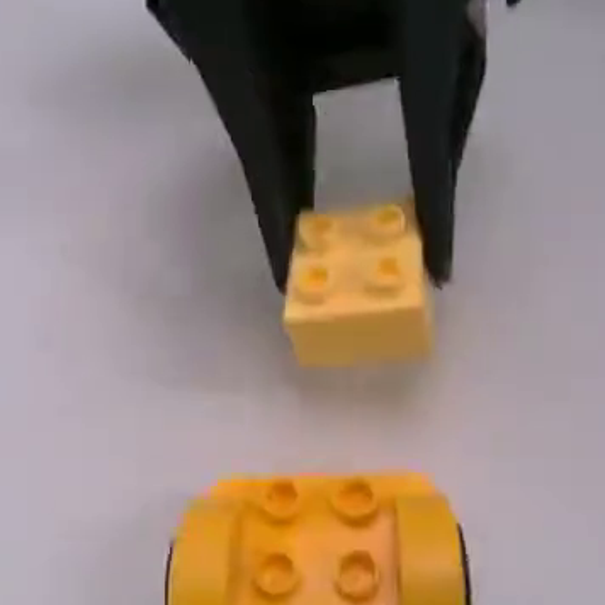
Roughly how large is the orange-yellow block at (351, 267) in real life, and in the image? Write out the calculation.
Physical span: about 3.8 cm
Endpoints: (346, 212), (361, 362)
Span in pixels = sqrt((361 - 346)^2 + (362 - 212)^2) = 151 px
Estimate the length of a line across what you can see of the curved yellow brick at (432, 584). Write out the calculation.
Physical span: about 1.2 cm
Endpoints: (400, 586), (463, 583)
Span in pixels = sqrt((463 - 400)^2 + (586 - 583)^2) = 63 px
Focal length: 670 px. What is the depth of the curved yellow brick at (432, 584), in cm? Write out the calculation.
Distance from the camera = focal length * physical span / span in pixels = 670 * 1.2 / 63 = 12.8 cm
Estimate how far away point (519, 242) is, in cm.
22.0
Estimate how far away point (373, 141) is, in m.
0.26
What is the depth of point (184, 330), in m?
0.21
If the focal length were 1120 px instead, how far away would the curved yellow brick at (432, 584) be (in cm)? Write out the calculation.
Distance from the camera = focal length * physical span / span in pixels = 1120 * 1.2 / 63 = 21.3 cm
